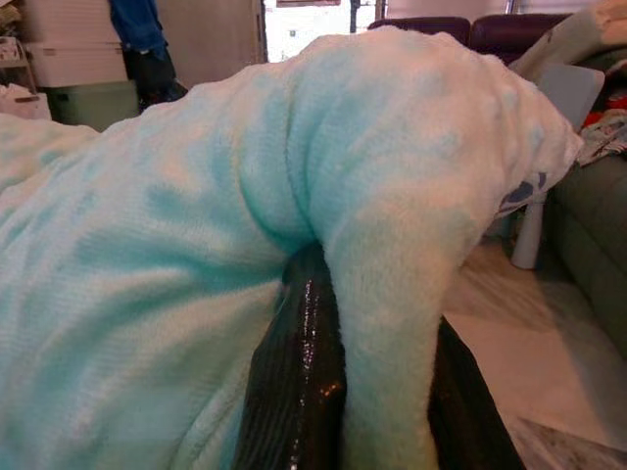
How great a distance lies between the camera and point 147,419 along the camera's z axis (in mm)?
79

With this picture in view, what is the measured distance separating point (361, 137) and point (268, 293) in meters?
0.043

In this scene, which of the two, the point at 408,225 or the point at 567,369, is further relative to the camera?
the point at 567,369

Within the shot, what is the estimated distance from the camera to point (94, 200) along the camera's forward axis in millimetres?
99

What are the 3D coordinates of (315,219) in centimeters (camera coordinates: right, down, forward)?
(0.1, -0.3, 8.7)

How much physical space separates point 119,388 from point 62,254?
3.5 cm

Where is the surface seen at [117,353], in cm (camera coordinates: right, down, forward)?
(-4.0, 2.5, 8.2)

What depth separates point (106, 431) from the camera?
78 millimetres

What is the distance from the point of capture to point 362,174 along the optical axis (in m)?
0.076

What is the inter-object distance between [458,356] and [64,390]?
3.05 inches

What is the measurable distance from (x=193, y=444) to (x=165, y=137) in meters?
0.077

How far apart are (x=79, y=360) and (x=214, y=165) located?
52 millimetres

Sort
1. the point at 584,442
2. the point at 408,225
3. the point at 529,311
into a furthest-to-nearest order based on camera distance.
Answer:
the point at 529,311, the point at 584,442, the point at 408,225

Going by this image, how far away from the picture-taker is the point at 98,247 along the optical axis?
0.295 feet

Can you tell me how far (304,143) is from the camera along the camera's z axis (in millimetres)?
92

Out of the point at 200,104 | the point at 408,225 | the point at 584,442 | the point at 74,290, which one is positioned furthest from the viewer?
the point at 584,442

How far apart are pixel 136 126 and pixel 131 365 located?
7.6 centimetres

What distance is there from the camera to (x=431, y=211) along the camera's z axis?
6.5cm

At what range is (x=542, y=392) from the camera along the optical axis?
0.898 meters

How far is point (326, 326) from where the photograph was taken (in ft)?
0.215

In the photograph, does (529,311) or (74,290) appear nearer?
(74,290)

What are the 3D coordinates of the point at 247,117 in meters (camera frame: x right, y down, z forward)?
(-0.017, -0.030, 0.103)

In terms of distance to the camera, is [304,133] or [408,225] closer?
[408,225]
